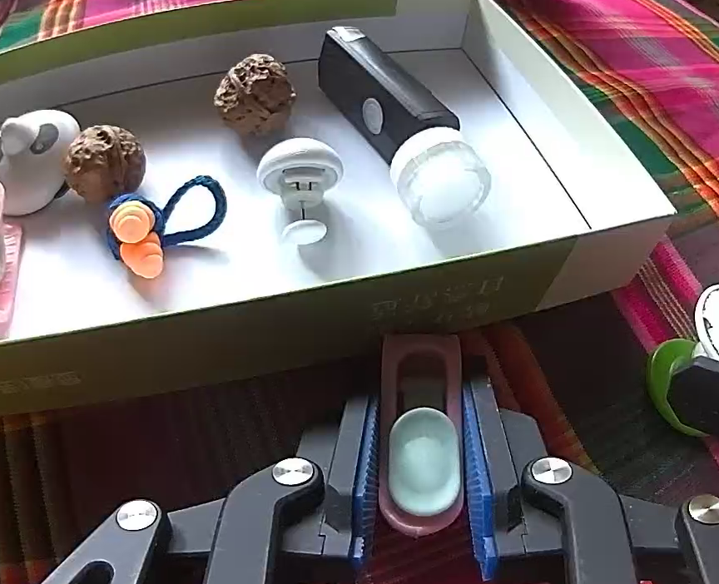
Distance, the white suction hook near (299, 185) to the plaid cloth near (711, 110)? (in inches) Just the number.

9.0

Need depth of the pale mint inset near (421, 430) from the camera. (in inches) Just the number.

4.1

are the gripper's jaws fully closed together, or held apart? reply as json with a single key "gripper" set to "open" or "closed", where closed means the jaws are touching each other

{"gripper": "open"}

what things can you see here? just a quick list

walnuts, orange earplugs on a blue cord, a black and white flashlight-like item, a round white gadget, a pink and mint item, a shallow box, plaid cloth, a gripper

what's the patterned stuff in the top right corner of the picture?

a colorful plaid cloth

